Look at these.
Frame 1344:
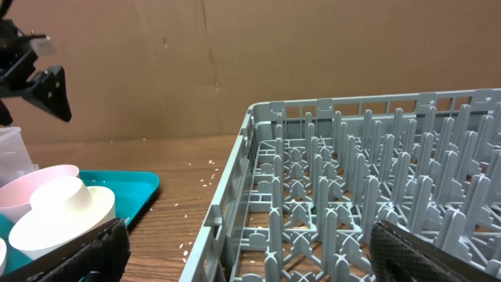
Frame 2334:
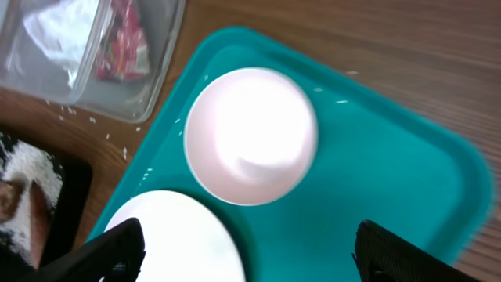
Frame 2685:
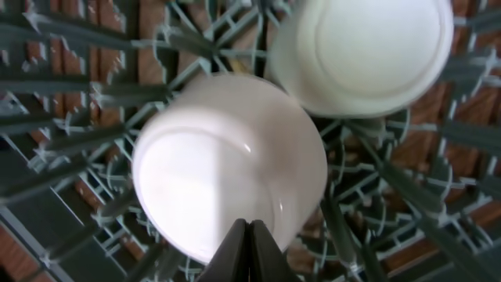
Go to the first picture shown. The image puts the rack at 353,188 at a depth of 34.3 cm.
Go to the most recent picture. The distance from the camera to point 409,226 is 20.1 cm.
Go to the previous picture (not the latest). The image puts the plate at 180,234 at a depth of 27.7 cm.
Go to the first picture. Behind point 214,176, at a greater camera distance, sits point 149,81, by 12.5 cm.
